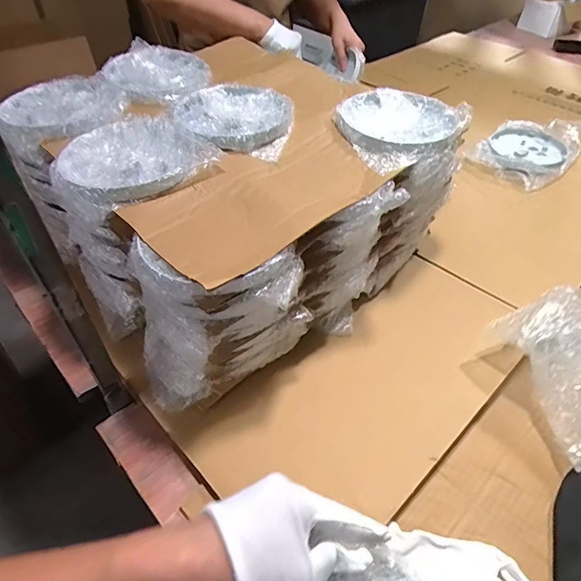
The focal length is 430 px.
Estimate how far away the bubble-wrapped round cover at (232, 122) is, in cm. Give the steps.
Opposite edges: (175, 104), (290, 131)
Actual size ≈ 14.3 cm
Apparent size = sqrt((290 - 175)^2 + (131 - 104)^2) = 118 px
Depth = focal length * actual size / apparent size = 430 * 14.3 / 118 = 52.1 cm
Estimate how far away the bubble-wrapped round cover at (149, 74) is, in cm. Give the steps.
Opposite edges: (108, 59), (204, 87)
Actual size ≈ 13.4 cm
Apparent size = sqrt((204 - 108)^2 + (87 - 59)^2) = 100 px
Depth = focal length * actual size / apparent size = 430 * 13.4 / 100 = 57.6 cm
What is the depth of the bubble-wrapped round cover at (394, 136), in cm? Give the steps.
Opposite edges: (350, 144), (467, 104)
Actual size ≈ 14.8 cm
Apparent size = sqrt((467 - 350)^2 + (144 - 104)^2) = 124 px
Depth = focal length * actual size / apparent size = 430 * 14.8 / 124 = 51.3 cm
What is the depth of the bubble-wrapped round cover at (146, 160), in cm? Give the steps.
Opposite edges: (58, 192), (203, 139)
Actual size ≈ 16.3 cm
Apparent size = sqrt((203 - 58)^2 + (192 - 139)^2) = 154 px
Depth = focal length * actual size / apparent size = 430 * 16.3 / 154 = 45.5 cm
